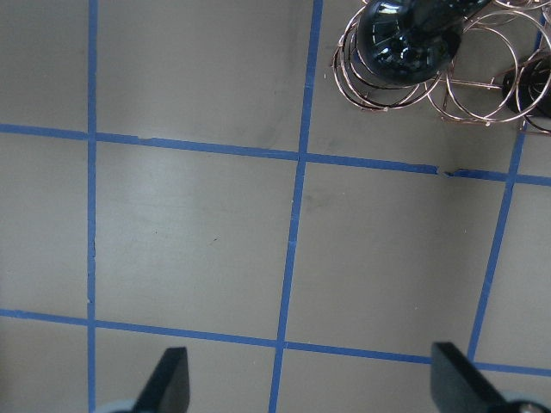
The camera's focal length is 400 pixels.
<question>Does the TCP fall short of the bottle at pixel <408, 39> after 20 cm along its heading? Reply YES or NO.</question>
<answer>NO.</answer>
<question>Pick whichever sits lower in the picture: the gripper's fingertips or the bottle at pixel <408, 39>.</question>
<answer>The gripper's fingertips.</answer>
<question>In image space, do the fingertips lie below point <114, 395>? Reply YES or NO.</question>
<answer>NO.</answer>
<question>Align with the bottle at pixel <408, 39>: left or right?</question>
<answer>Right.</answer>
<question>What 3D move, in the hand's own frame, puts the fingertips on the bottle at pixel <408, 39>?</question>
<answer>Right by 7.2 cm, then up by 15.7 cm, then forward by 10.8 cm.</answer>
